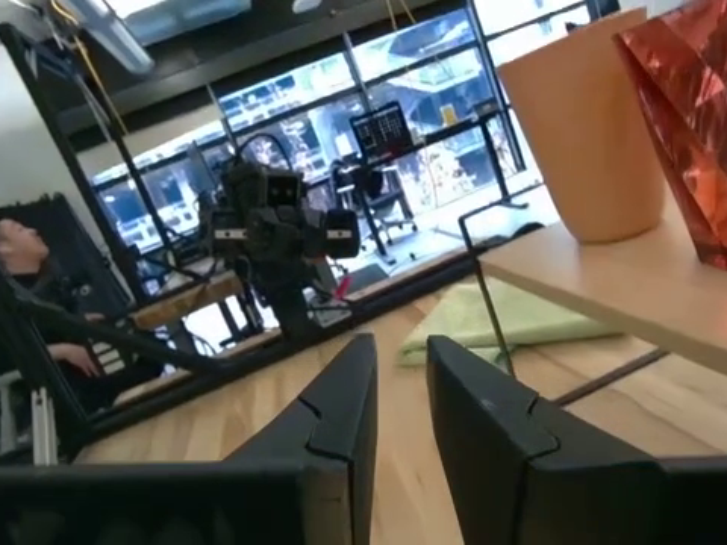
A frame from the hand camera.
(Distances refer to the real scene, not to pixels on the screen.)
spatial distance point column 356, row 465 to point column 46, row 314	76.4cm
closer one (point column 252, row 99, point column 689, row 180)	point column 689, row 180
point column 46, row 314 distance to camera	68.3cm
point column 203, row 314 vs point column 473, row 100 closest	point column 203, row 314
